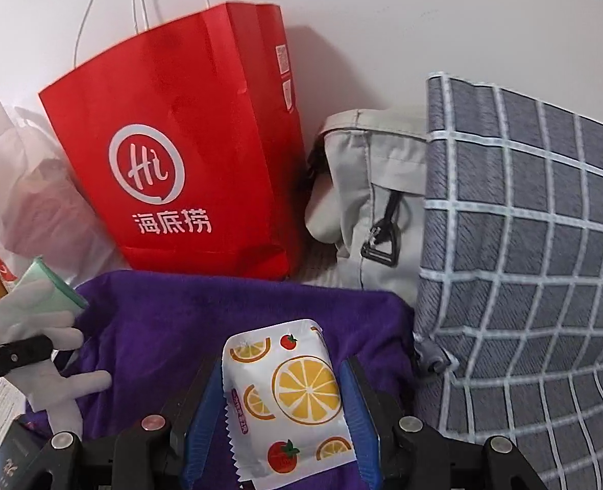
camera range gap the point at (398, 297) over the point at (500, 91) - 97 mm.
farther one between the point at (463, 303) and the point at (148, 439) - The point at (463, 303).
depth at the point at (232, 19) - 173 mm.
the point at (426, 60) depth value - 264 mm.
